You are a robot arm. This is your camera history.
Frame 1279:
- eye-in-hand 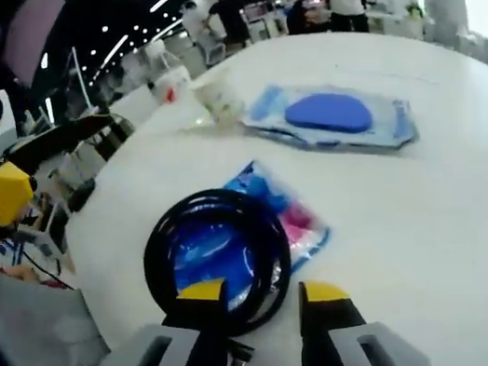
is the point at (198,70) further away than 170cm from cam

yes

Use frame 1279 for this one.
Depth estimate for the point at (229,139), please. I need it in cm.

around 26.6cm

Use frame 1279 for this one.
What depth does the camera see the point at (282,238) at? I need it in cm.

around 12.8cm

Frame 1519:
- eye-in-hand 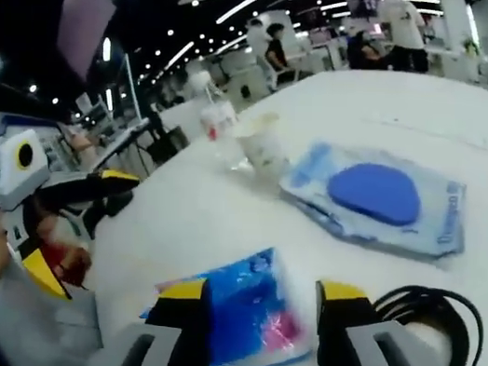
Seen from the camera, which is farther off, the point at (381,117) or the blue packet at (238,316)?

the point at (381,117)

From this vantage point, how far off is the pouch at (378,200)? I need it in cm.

around 16.2cm

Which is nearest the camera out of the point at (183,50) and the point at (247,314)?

the point at (247,314)

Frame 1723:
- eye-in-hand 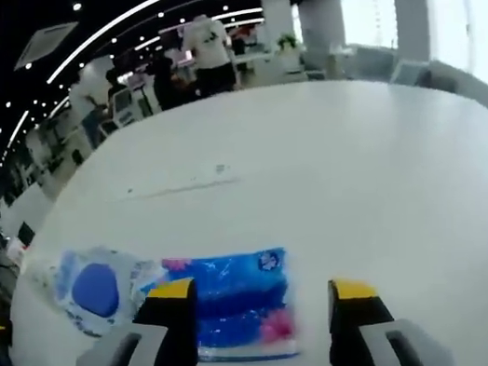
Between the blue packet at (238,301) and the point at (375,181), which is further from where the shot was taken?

the point at (375,181)

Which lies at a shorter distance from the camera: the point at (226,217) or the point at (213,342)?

the point at (213,342)

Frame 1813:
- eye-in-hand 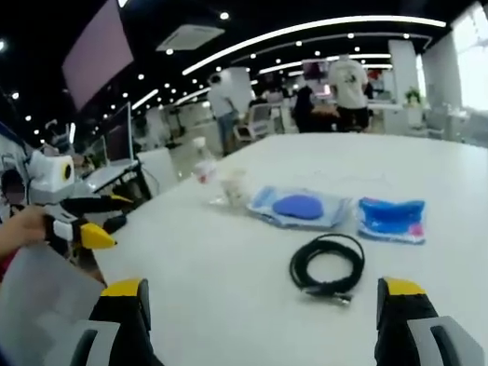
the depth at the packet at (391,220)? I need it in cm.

around 26.6cm

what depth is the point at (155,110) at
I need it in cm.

around 480.6cm

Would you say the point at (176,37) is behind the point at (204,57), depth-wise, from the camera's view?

no

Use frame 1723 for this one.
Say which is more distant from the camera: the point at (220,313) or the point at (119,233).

the point at (119,233)

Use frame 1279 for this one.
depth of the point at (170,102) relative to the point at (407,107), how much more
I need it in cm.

around 14.1cm

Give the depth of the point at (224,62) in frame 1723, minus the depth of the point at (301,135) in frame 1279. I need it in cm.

183.3cm

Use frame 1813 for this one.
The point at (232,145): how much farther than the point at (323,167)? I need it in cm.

around 314.5cm

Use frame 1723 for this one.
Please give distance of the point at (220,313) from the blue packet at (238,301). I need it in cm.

around 2.4cm

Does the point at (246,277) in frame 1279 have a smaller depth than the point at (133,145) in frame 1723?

yes

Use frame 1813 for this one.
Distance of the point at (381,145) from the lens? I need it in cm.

around 67.8cm

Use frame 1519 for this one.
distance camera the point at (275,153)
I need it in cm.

around 24.7cm

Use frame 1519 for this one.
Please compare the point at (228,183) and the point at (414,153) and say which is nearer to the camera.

the point at (414,153)

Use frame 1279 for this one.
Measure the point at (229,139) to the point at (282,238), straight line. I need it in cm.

around 17.5cm

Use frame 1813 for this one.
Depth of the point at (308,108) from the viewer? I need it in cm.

around 238.8cm

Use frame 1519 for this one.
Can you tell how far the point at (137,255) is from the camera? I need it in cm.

around 26.5cm

